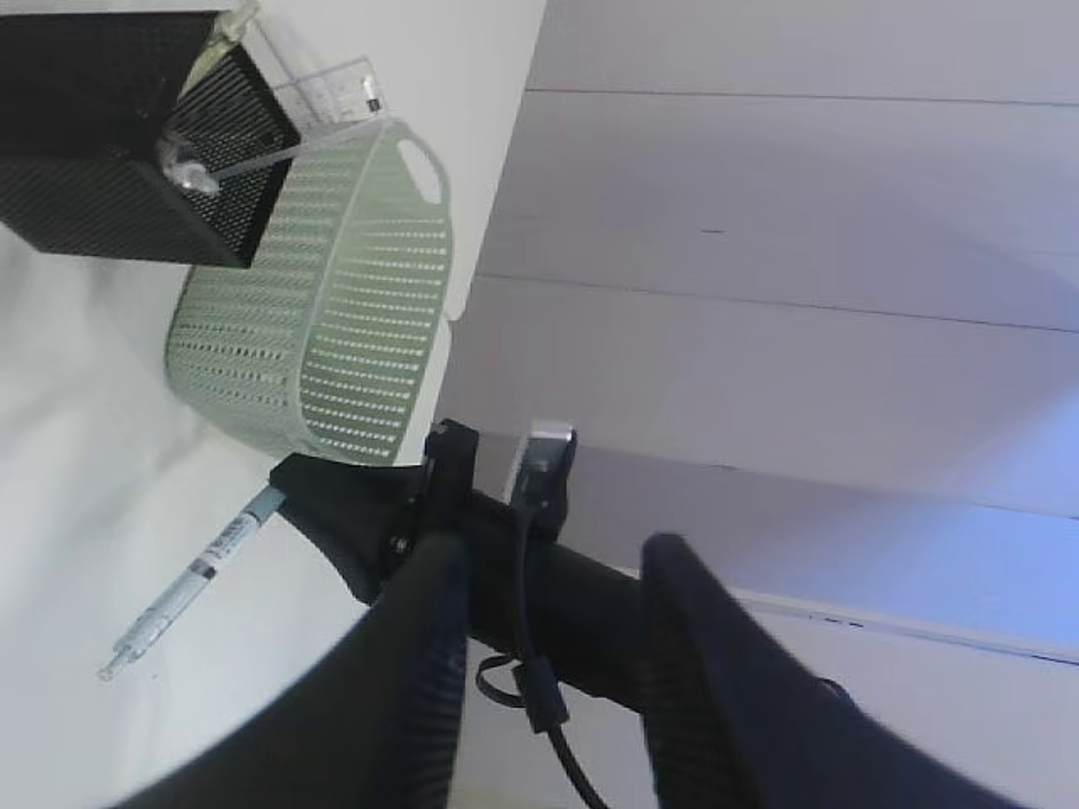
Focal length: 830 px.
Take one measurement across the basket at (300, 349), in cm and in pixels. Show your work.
True size ≈ 20.0 cm
Edge pixels: (267, 452), (365, 128)
Size in the image = √((365 − 267)² + (452 − 128)²) = 338 px
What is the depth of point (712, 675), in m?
0.082
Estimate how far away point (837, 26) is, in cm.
118.2
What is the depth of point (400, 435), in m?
0.567
